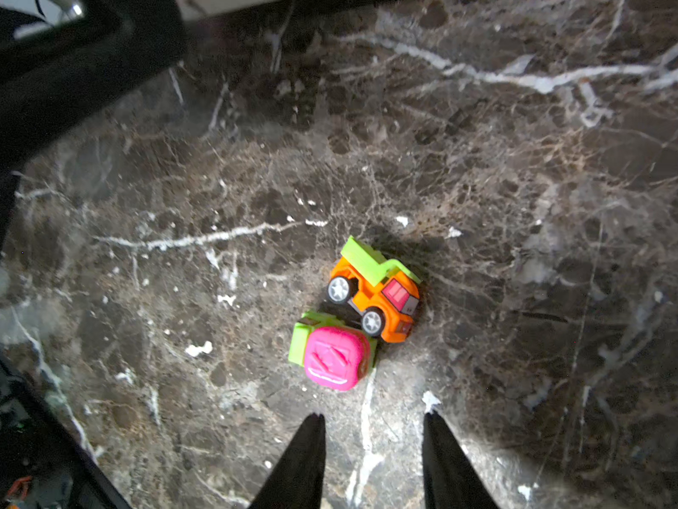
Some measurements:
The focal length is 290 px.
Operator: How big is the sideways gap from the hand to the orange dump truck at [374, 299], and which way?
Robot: Should be 0.2 cm right.
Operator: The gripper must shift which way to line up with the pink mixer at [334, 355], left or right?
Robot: I'm going with left.
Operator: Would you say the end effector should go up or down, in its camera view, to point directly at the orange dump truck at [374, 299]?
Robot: Up, in the image.
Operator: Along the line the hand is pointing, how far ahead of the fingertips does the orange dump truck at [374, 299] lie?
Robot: About 4.9 cm along the axis.
